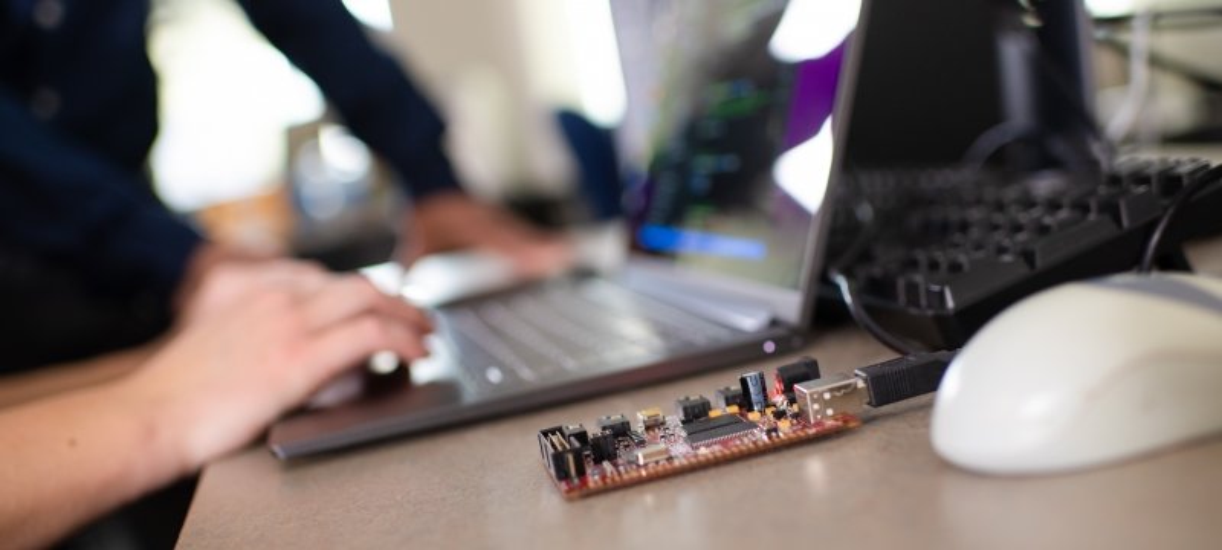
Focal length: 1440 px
Question: How long do you think the electronic component near (692, 437) is?
[A] 7 centimetres [B] 12 centimetres
Answer: A

Question: Kindly provide the distance between the laptop keyboard near (567, 330) and the electronic component near (692, 437).
[A] 18 centimetres [B] 7 centimetres [C] 11 centimetres
Answer: A

Question: Estimate how far from the lens the cable connector near (905, 376) is.
[A] 31 centimetres [B] 19 centimetres
Answer: A

